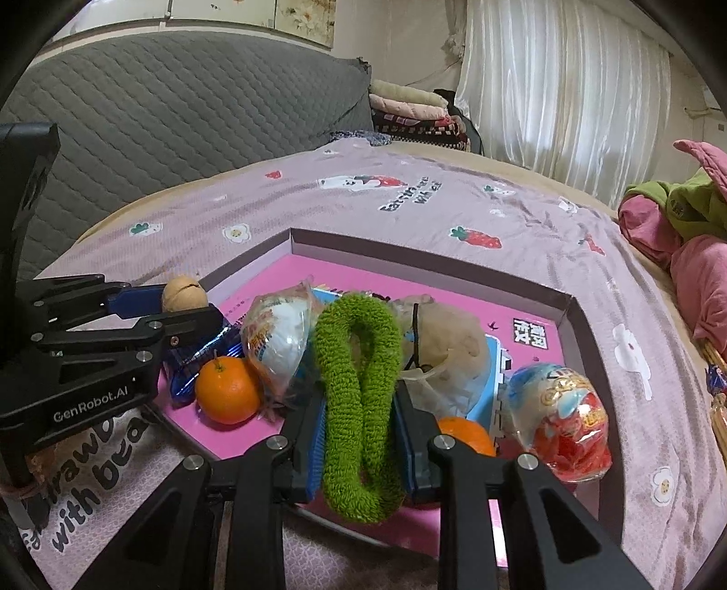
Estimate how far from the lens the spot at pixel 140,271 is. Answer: 260 millimeters
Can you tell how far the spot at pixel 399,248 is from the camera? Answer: 259 millimeters
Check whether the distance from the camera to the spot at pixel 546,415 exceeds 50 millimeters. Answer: Yes
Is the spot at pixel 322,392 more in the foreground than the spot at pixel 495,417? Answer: Yes
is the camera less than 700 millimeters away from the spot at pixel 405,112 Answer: No
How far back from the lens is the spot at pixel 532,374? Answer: 118 millimeters
